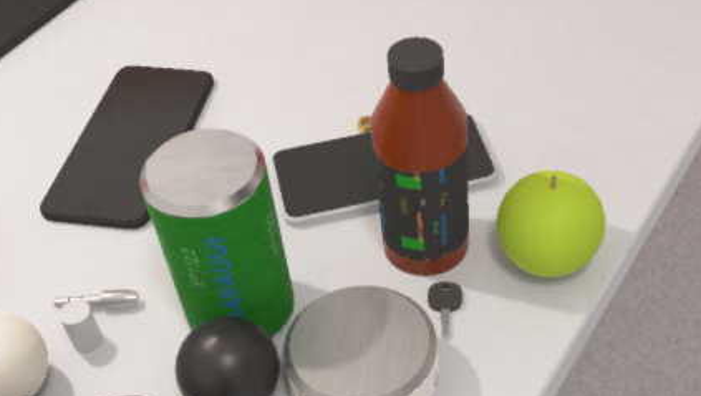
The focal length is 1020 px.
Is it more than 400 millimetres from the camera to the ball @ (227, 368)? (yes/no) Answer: yes
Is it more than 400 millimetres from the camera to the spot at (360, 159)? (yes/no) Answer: yes
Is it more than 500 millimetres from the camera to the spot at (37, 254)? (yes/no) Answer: yes
